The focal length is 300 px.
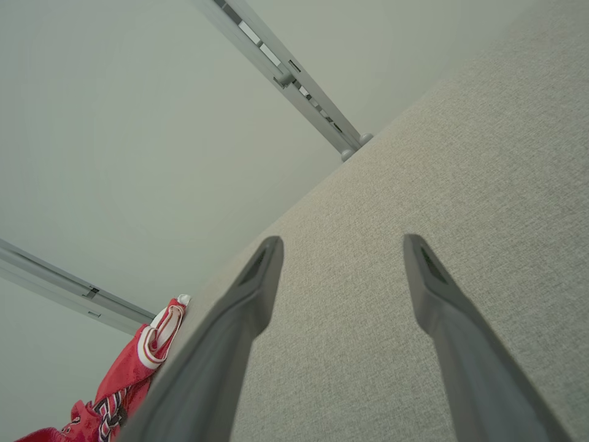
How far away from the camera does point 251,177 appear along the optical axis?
89.9cm

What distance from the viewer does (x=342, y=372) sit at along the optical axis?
23.2 cm

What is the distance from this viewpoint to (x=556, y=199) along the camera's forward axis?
0.177 m

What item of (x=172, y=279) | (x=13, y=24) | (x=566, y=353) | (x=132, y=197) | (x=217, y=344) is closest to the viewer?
(x=217, y=344)

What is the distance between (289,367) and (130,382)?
342 millimetres

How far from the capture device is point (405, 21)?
2.139 feet

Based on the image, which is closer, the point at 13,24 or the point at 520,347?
the point at 520,347

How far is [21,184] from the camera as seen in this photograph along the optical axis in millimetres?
943

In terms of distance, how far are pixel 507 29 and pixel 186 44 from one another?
65.3 centimetres

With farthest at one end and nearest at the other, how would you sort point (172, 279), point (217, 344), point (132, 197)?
point (172, 279) > point (132, 197) > point (217, 344)

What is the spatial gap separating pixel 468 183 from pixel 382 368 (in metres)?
0.163

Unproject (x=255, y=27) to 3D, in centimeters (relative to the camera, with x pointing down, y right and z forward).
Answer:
(-43.3, -8.6, 68.7)

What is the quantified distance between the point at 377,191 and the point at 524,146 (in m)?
0.148

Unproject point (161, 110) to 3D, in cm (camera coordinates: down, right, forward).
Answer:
(-27.8, -33.4, 80.5)

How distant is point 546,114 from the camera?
21.9 centimetres

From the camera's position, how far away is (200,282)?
1.148 metres

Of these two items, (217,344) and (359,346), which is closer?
(217,344)

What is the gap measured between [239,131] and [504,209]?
2.379ft

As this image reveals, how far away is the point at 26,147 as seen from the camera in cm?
87.9

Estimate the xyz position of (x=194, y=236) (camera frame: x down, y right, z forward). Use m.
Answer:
(0.051, -0.321, 1.029)

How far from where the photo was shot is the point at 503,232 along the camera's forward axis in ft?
0.633

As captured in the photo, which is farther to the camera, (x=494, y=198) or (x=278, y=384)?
(x=278, y=384)

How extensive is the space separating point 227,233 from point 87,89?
0.518 meters
